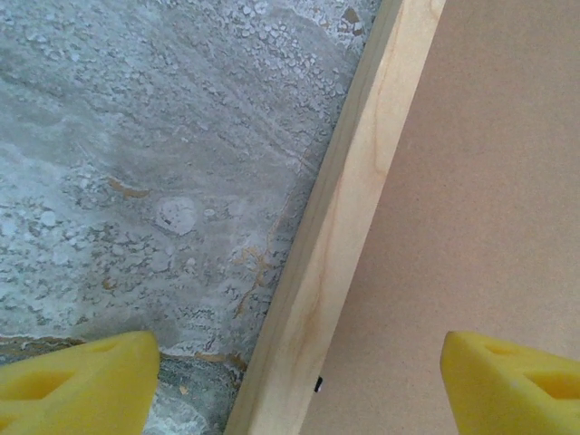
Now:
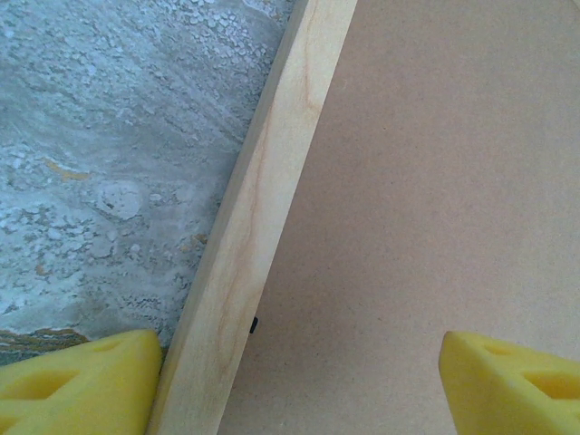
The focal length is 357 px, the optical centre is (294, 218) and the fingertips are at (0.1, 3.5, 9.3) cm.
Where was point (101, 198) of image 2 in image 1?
[160, 215]
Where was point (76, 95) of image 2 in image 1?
[136, 115]
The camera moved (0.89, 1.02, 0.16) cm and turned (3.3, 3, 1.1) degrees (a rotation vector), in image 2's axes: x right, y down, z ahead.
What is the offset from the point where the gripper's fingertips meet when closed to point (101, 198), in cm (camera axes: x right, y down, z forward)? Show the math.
In image 1: (160, 215)
Lens distortion: small
With the camera's turn undone = (160, 215) rotated by (-3.3, -3, -1.1) degrees = (138, 239)
Disparity in y = 239 - 198 = 41 px
Pixels from centre = 239 - 218 = 21 px
Depth = (focal length * move down - pixels from centre * move ahead) / disparity = (357 * 1.02 - 21 * 0.16) / 41 = (364.14 - 3.36) / 41 = 360.78 / 41 = 8.8 cm
Right of the camera = (x - centre x) * depth / focal length = (101 - 294) * 8.8 / 357 = -4.8 cm
Down from the camera = (y - centre y) * depth / focal length = (198 - 218) * 8.8 / 357 = -0.5 cm
Offset = (right, down, depth) - fingertips = (-4.8, -0.5, 8.8) - (0.1, 3.5, 9.3) = (-4.9, -4.0, -0.5) cm
Between the fingers? no
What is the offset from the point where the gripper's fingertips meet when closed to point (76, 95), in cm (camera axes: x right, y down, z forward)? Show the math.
In image 1: (136, 115)
Lens distortion: small
With the camera's turn undone = (136, 115) rotated by (-3.3, -3, -1.1) degrees = (114, 138)
Disparity in y = 138 - 95 = 43 px
Pixels from centre = 138 - 218 = -80 px
Depth = (focal length * move down - pixels from centre * move ahead) / disparity = (357 * 1.02 - (-80) * 0.16) / 43 = (364.14 - (-12.8)) / 43 = 376.94 / 43 = 8.8 cm
Right of the camera = (x - centre x) * depth / focal length = (76 - 294) * 8.8 / 357 = -5.4 cm
Down from the camera = (y - centre y) * depth / focal length = (95 - 218) * 8.8 / 357 = -3.0 cm
Offset = (right, down, depth) - fingertips = (-5.4, -3.0, 8.8) - (0.1, 3.5, 9.3) = (-5.5, -6.5, -0.5) cm
Between the fingers? no
